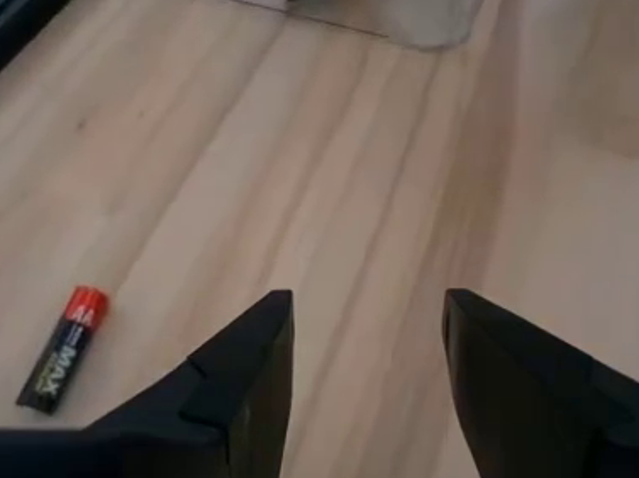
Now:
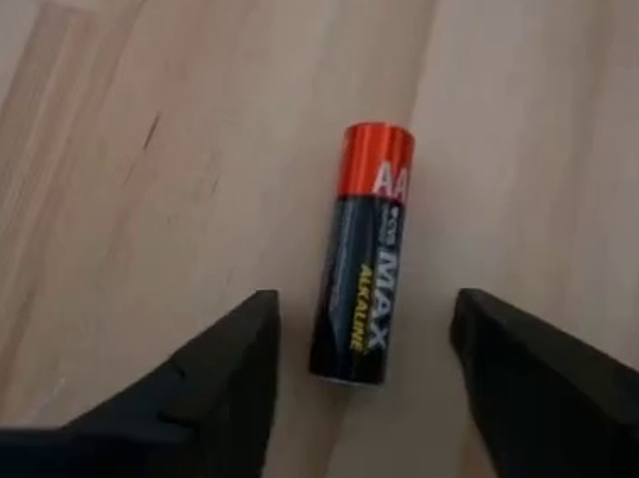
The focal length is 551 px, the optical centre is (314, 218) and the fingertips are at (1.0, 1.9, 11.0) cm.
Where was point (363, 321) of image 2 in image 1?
[44, 378]
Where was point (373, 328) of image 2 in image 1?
[49, 383]
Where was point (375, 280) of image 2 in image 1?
[57, 360]
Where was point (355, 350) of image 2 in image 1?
[36, 391]
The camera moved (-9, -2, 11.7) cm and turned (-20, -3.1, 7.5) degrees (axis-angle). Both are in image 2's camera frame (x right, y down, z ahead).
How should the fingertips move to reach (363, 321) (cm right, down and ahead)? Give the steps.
Match in image 1: (44, 378)
Lens distortion: small
With the camera's turn undone = (44, 378) rotated by (20, 3.1, -7.5) degrees = (101, 210)
Shift in x = 101 - 363 = -262 px
Pixels from centre = 101 - 314 = -213 px
Depth = (focal length * move right - pixels from centre * move ahead) / shift = (551 * (-9) - (-213) * 11.7) / (-262) = (-4959 - (-2492.1)) / (-262) = -2466.9 / (-262) = 9.4 cm
Right of the camera = (x - centre x) * depth / focal length = (363 - 314) * 9.4 / 551 = 0.8 cm
Down from the camera = (y - centre y) * depth / focal length = (321 - 218) * 9.4 / 551 = 1.8 cm
Offset = (right, down, depth) - fingertips = (0.8, 1.8, 9.4) - (1.0, 1.9, 11.0) = (-0.2, -0.1, -1.6) cm
Between the fingers? yes
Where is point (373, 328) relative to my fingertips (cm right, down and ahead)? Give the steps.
Match in image 1: (49, 383)
Lens distortion: small
With the camera's turn undone = (49, 383) rotated by (20, 3.1, -7.5) degrees = (107, 214)
Shift in x = 107 - 373 = -266 px
Pixels from centre = 107 - 314 = -207 px
Depth = (focal length * move right - pixels from centre * move ahead) / shift = (551 * (-9) - (-207) * 11.7) / (-266) = (-4959 - (-2421.9)) / (-266) = -2537.1 / (-266) = 9.5 cm
Right of the camera = (x - centre x) * depth / focal length = (373 - 314) * 9.5 / 551 = 1.0 cm
Down from the camera = (y - centre y) * depth / focal length = (328 - 218) * 9.5 / 551 = 1.9 cm
Offset = (right, down, depth) - fingertips = (1.0, 1.9, 9.5) - (1.0, 1.9, 11.0) = (0.0, 0.0, -1.5) cm
Between the fingers? yes
